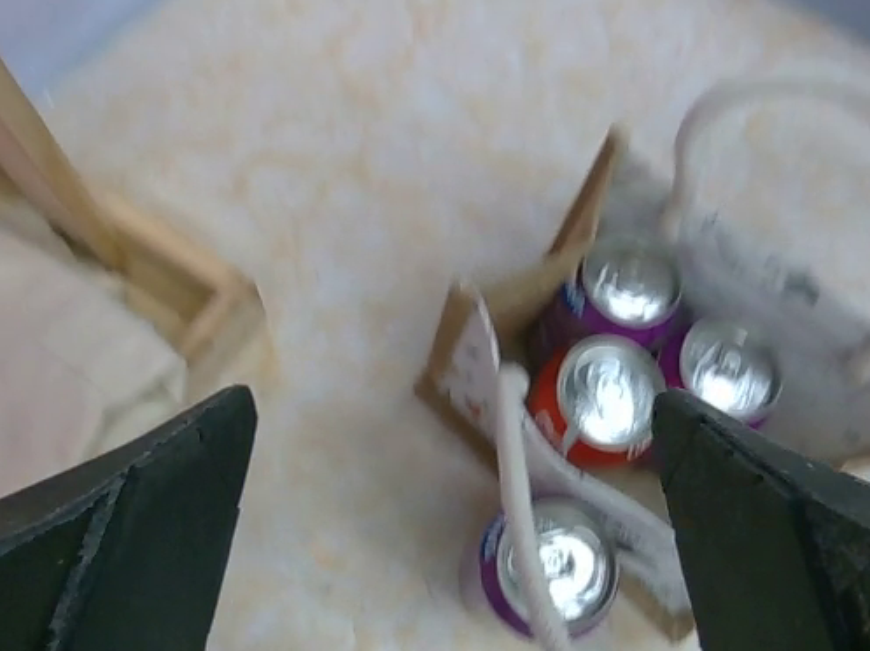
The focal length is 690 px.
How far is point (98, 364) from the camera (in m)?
0.320
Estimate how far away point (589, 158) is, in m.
0.527
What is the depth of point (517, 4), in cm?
58.2
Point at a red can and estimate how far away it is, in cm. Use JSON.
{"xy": [590, 401], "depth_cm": 32.7}
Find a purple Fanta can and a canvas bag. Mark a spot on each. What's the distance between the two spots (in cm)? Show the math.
Purple Fanta can: pixel (625, 287), depth ≈ 35.2 cm
Canvas bag: pixel (858, 401), depth ≈ 34.2 cm
Difference in the image plane ≈ 13.0 cm
Depth difference = 35.2 - 34.2 = 1.0 cm
Total distance = √(difference in the image plane² + depth difference²) = √(13.0² + 1.0²) = 13.0 cm
